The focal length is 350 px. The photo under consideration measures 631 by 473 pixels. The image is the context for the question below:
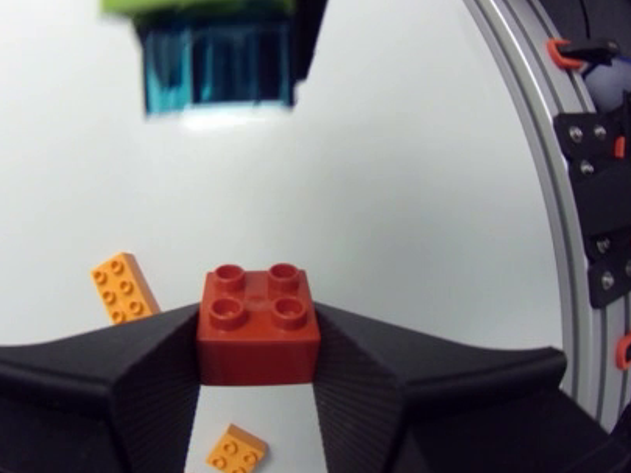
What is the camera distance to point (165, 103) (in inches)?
2.34

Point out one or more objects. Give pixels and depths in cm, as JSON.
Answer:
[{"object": "single red brick", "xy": [259, 324], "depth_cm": 9.2}, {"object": "translucent cyan brick", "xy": [217, 64], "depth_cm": 5.8}]

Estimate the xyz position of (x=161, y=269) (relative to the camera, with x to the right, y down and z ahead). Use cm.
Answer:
(-11.1, 2.5, 23.9)

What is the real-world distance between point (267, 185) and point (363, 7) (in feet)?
0.648

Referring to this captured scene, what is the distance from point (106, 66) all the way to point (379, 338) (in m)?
0.329

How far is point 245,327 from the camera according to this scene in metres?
0.091

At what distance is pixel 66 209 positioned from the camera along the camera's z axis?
239 millimetres

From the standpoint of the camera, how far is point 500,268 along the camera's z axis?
0.253 meters

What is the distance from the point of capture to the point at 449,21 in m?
0.283

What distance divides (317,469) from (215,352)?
0.205 metres

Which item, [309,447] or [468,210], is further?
[468,210]

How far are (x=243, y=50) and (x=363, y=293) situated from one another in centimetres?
20.7

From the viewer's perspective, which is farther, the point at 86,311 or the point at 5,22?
the point at 5,22

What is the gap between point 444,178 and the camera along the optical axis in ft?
0.851

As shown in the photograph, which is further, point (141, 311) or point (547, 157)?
point (547, 157)

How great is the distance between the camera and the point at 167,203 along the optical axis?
0.804ft

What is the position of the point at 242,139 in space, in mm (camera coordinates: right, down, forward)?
(-54, -73, 254)

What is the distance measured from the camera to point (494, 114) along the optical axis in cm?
27.0
